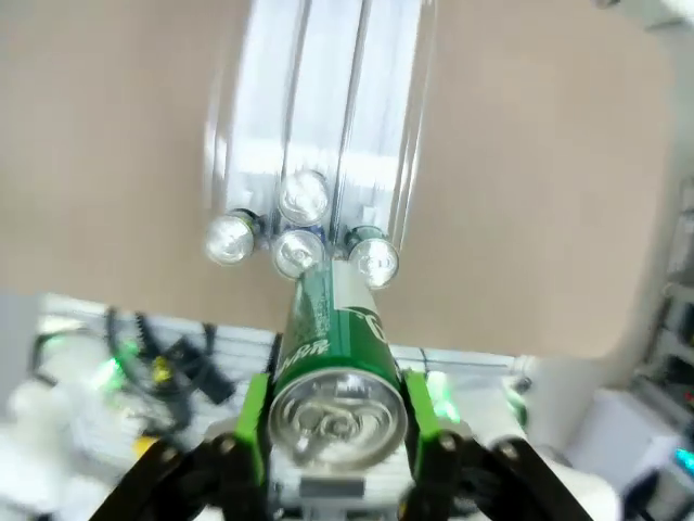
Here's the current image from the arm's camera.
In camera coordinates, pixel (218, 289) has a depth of 20.8 in.
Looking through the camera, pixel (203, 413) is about 29.4 in away.
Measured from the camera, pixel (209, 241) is 15.1 in away.
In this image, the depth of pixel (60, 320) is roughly 26.5 in.
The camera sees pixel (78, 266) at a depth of 19.9 in.
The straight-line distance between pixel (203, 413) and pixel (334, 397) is 29.3 in.
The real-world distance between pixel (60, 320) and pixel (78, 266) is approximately 11.0 in.
